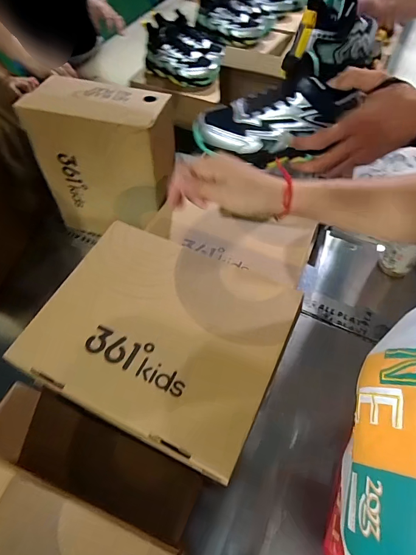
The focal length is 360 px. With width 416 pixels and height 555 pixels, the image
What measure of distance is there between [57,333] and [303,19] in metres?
0.565

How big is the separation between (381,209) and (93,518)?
41.3 centimetres

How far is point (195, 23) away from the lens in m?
1.219

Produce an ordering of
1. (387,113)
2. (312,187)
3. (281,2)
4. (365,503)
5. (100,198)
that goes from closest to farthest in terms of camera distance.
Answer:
(365,503) → (312,187) → (387,113) → (100,198) → (281,2)

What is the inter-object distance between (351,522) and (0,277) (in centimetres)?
72.5

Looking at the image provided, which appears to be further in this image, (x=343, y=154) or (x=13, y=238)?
(x=13, y=238)

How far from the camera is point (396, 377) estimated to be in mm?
240

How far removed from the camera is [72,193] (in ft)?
2.440

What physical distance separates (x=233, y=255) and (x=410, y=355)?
0.425 metres

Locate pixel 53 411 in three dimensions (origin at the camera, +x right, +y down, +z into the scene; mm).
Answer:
(-219, 189, 504)

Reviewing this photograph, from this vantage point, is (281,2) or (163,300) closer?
(163,300)

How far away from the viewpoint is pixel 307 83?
45.1cm

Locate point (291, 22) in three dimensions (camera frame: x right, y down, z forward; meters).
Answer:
(0.311, -0.946, 1.320)

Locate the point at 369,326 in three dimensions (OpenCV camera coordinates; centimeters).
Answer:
(31.6, 9.6, 69.6)

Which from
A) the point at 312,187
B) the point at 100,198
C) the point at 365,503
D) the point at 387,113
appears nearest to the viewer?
the point at 365,503

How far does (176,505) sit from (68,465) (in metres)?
0.151

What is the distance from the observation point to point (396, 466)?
0.223 m

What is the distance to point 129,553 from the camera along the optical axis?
0.318 m

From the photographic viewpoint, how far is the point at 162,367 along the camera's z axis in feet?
1.354

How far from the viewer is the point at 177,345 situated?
1.399 feet

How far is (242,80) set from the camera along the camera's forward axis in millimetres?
780

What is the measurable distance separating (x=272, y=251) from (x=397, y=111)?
0.287m
